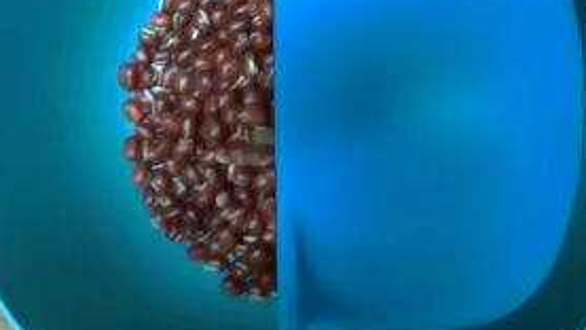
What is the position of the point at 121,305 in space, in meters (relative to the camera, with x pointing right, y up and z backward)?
(-0.048, -0.040, -0.193)

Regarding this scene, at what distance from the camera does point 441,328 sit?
17.7 cm

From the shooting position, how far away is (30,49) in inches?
7.47

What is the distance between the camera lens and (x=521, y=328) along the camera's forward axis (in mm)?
163

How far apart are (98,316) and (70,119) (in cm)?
5.9

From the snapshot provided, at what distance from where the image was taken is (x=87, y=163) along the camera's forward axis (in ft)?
0.68

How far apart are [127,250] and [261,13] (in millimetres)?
81

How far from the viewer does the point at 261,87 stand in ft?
0.68

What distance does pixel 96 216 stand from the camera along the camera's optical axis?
204mm

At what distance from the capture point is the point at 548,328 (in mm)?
154

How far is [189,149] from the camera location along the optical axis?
21.1 cm

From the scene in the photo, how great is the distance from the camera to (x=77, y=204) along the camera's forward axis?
200 millimetres

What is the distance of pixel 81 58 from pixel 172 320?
82mm

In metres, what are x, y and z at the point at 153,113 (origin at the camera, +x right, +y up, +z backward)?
(-0.043, 0.016, -0.216)

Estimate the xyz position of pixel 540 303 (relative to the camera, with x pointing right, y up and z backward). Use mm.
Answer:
(61, -34, -164)

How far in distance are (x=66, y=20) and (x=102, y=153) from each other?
0.04 metres
